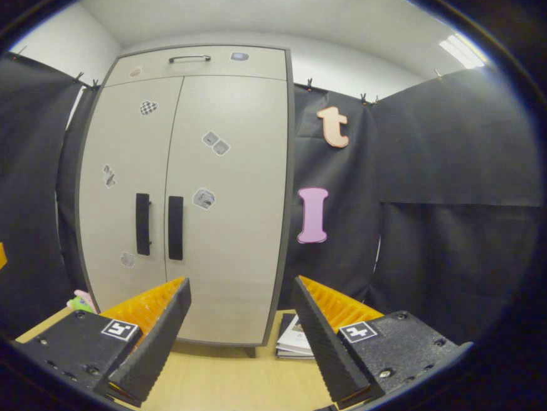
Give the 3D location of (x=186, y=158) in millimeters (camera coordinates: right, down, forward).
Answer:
(-181, -113, 383)

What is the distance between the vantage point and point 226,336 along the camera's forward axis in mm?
430

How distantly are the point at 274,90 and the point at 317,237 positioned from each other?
847mm

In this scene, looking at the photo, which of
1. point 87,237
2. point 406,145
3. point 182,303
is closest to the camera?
point 182,303

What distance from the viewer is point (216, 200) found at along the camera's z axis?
0.399 metres

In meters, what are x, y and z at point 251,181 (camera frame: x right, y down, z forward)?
(-0.045, -0.055, 0.409)

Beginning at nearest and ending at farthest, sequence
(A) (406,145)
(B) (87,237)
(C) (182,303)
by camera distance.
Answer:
(C) (182,303) < (B) (87,237) < (A) (406,145)

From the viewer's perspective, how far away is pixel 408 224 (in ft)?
3.157

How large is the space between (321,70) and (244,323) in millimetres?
1643

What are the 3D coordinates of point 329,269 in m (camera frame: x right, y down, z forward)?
(0.337, 0.414, 1.086)

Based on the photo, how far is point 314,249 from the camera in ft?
3.487

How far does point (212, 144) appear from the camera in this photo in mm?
391

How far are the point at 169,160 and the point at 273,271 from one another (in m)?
0.362

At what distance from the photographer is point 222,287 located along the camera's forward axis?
0.415 metres

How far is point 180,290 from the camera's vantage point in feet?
0.396

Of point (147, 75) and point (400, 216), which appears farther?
point (400, 216)

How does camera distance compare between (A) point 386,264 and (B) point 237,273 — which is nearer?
(B) point 237,273

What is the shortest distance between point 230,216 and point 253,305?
254mm

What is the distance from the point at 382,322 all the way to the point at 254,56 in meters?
0.616

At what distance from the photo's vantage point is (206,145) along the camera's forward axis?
15.31 inches

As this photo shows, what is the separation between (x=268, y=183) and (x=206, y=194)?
5.25 inches

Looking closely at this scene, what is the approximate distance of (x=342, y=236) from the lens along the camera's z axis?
1.090 meters
